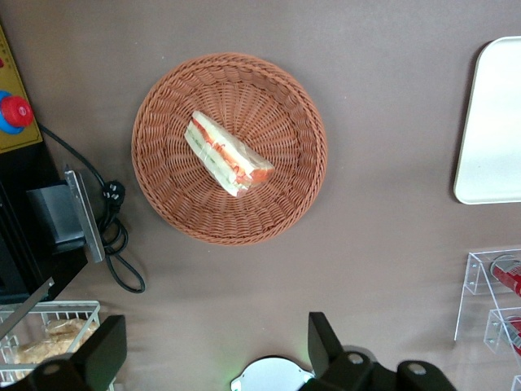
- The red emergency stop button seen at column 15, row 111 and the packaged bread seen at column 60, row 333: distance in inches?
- 16 inches
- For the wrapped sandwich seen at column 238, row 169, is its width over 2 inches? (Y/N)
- Y
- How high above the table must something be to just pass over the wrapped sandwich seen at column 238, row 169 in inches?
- 4 inches
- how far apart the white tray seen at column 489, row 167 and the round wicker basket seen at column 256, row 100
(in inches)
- 16 inches
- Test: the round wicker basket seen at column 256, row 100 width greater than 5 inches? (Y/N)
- Y
